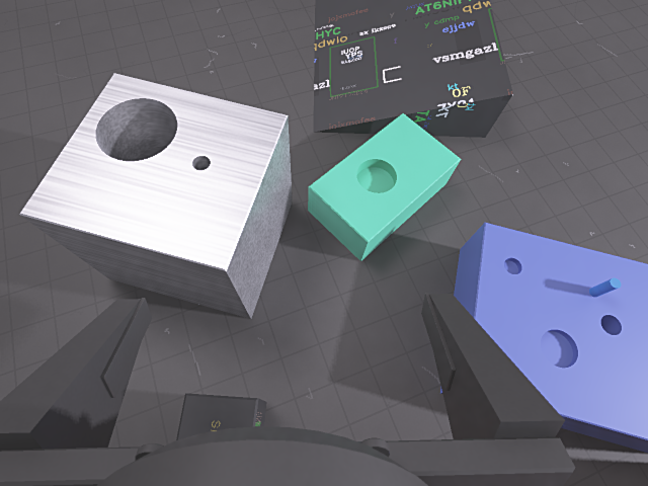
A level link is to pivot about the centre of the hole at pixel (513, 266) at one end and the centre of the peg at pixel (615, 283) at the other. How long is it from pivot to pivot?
3.6cm.
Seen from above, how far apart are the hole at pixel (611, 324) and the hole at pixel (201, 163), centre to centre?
17.8cm.
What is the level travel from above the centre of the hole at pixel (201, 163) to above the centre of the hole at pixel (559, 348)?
15.8cm.
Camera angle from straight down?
24 degrees.
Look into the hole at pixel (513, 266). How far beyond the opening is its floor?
0.3cm.
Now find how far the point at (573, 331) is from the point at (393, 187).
10.2cm.
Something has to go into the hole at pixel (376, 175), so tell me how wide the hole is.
2.1cm.
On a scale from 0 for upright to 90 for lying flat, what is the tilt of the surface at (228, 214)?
90 degrees.
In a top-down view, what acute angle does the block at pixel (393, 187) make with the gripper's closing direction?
42 degrees.
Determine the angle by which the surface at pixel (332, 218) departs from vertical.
0 degrees.
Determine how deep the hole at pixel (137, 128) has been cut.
3.1cm.
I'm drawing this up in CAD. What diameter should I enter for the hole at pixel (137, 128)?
3.1cm.
